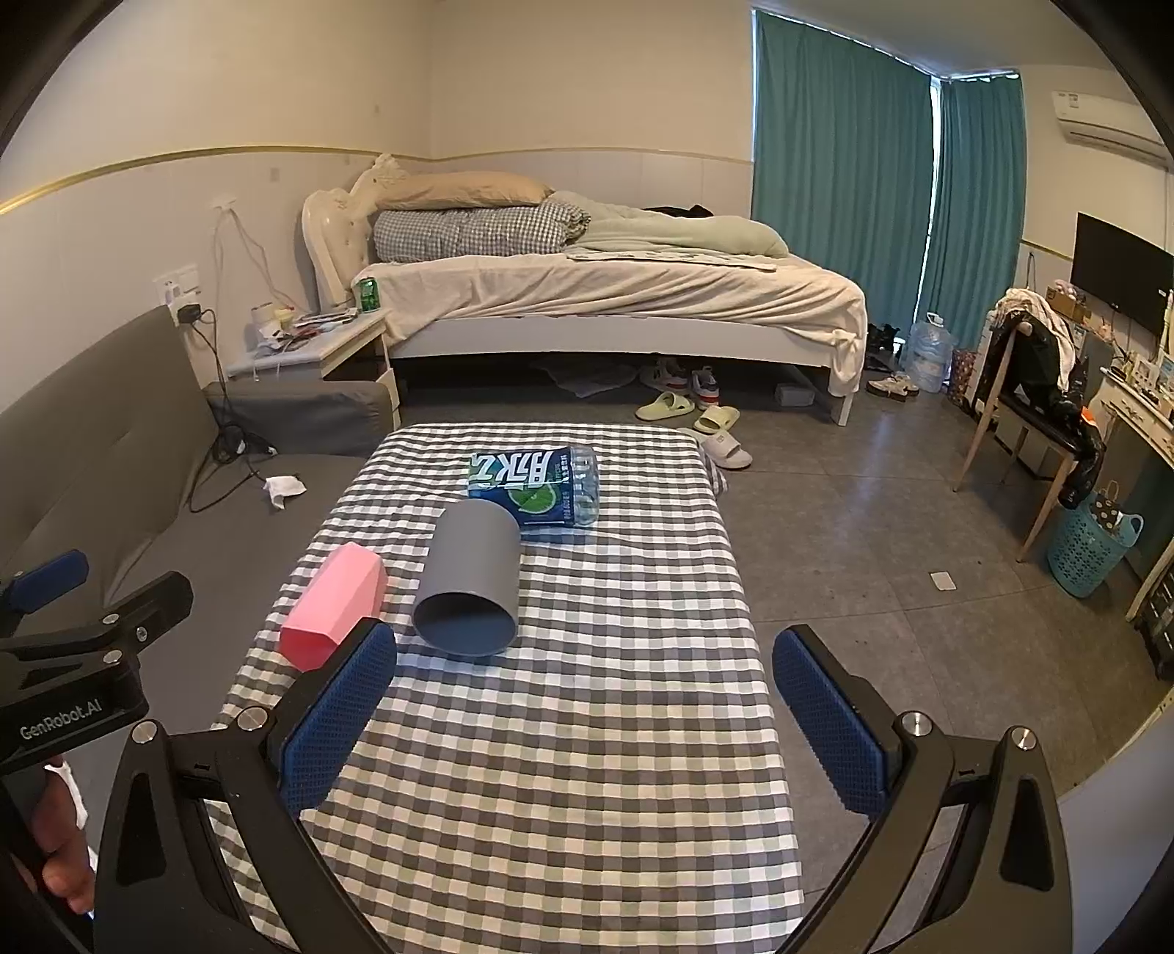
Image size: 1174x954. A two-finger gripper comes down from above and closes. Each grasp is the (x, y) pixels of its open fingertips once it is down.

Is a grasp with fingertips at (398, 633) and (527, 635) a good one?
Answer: No

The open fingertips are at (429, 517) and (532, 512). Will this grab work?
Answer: No

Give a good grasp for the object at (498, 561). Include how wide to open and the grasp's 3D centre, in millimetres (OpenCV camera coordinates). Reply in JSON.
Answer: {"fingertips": [[418, 573], [535, 575]], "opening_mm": 89, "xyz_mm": [-82, 59, 321]}

